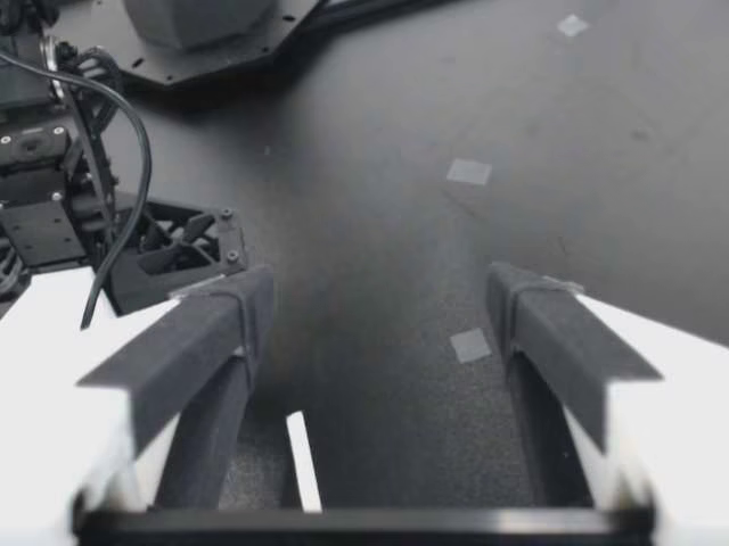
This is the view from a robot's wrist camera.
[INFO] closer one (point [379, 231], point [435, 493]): point [435, 493]
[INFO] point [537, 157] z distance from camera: 485 millimetres
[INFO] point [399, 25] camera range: 588 millimetres
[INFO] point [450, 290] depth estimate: 437 millimetres
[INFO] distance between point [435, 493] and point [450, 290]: 124 millimetres
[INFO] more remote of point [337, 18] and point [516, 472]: point [337, 18]
